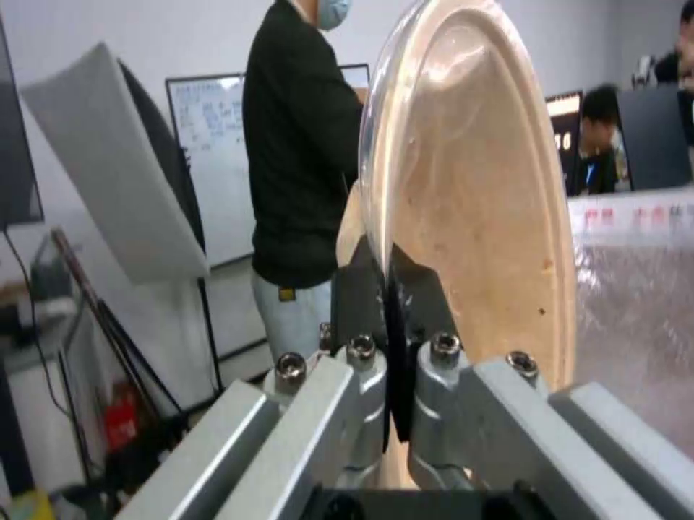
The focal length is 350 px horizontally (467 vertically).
[INFO] estimated 3D distance, the surface at (58, 182) to the surface at (359, 21): 2.18 m
[INFO] point-to-point distance the surface at (484, 31)–the surface at (343, 287): 0.11 m
[INFO] straight-line distance the surface at (159, 93) to the surface at (371, 45): 1.57 m
[INFO] the surface at (643, 357) range from camera: 0.28 m
